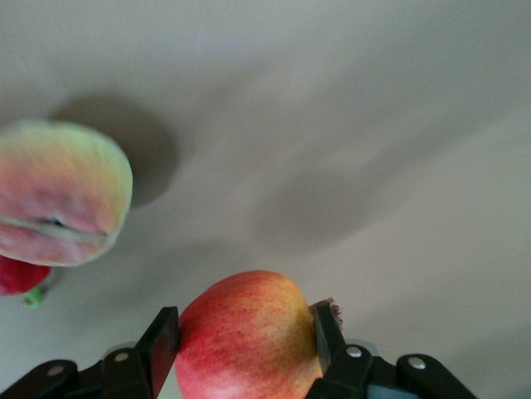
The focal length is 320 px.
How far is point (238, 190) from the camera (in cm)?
23.1
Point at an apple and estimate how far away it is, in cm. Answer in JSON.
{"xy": [245, 332], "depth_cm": 14.7}
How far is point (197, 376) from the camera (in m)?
0.144
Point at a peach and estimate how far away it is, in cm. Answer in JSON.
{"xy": [57, 204], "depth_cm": 15.2}
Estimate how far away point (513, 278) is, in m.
0.314
